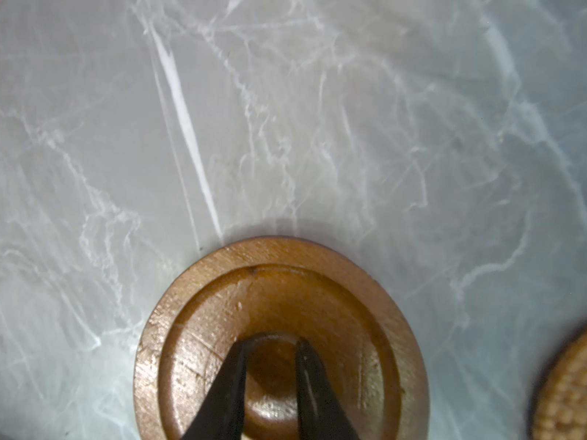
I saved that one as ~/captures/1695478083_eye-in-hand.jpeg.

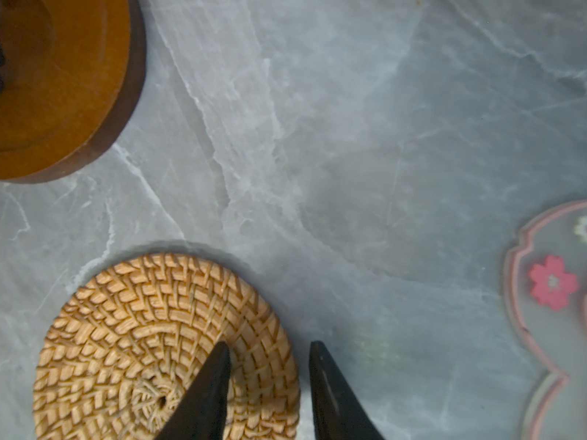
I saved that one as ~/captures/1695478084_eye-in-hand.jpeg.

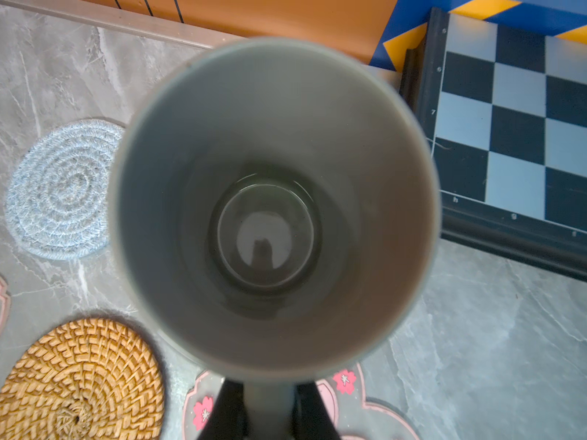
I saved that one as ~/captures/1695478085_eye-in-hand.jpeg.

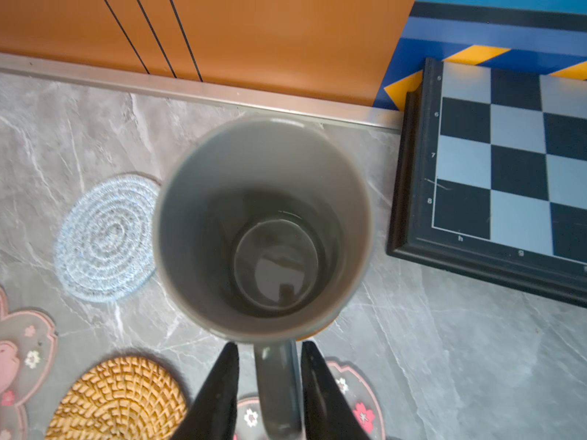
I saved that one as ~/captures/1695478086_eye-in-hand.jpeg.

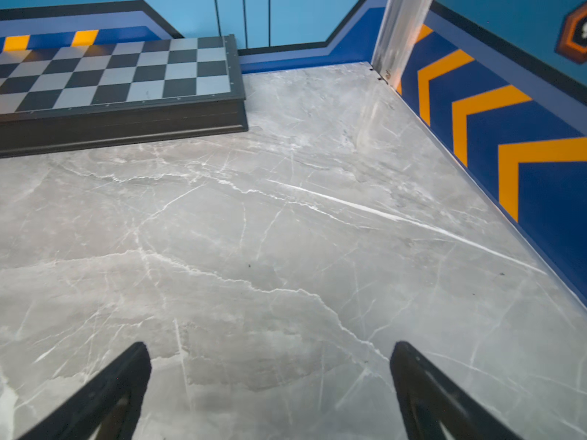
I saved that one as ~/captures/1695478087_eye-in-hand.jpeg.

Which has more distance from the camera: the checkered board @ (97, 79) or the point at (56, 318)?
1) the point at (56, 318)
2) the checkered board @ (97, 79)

2

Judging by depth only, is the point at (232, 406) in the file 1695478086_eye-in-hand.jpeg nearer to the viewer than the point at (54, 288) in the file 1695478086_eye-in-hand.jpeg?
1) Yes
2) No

1

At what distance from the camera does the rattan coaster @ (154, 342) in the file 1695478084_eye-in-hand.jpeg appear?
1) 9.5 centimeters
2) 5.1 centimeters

1

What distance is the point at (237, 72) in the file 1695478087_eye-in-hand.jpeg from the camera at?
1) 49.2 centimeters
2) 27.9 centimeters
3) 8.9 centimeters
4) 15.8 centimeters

2

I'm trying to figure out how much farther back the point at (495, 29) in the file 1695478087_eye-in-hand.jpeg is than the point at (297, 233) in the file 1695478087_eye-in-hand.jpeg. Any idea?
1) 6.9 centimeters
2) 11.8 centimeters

1

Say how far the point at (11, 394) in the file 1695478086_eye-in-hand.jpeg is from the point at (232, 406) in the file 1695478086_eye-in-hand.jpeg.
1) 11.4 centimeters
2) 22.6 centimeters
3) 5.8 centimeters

2

